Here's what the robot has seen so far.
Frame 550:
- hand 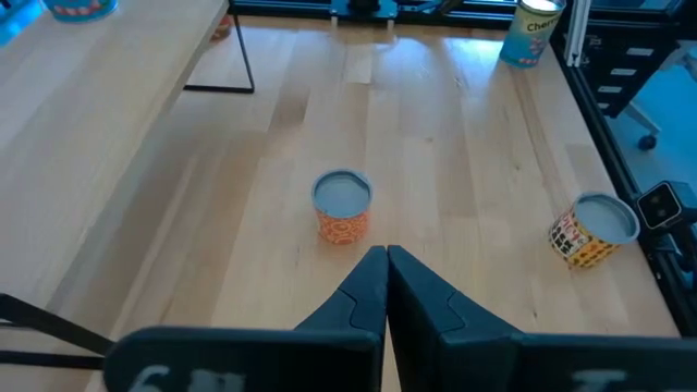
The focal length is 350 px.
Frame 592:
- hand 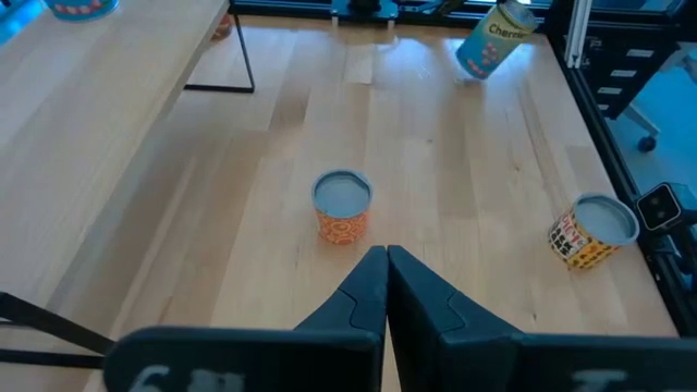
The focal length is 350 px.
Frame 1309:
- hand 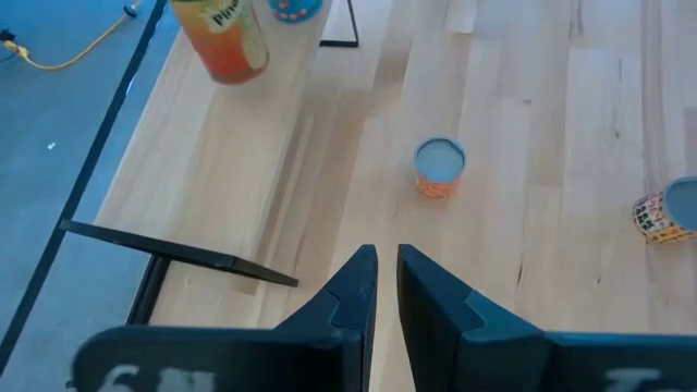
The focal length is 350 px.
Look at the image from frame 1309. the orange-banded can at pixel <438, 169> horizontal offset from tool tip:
98 mm to the right.
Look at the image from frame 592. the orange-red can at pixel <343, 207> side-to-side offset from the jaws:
20 mm to the left.
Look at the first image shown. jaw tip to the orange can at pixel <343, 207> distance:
265 mm.
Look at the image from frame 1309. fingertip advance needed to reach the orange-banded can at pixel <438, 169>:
336 mm.
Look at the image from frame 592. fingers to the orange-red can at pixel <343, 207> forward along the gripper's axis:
252 mm.
